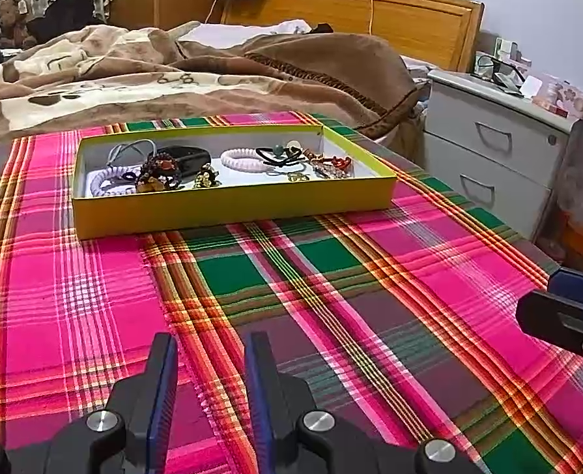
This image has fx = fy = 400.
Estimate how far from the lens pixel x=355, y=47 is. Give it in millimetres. 1005 millimetres from the camera.
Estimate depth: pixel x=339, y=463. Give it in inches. It's roughly 2.7 inches from the lens.
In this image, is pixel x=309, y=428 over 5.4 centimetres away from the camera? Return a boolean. True
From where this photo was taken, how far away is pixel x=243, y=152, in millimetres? Around 431 millimetres.
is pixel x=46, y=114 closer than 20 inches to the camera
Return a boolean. False
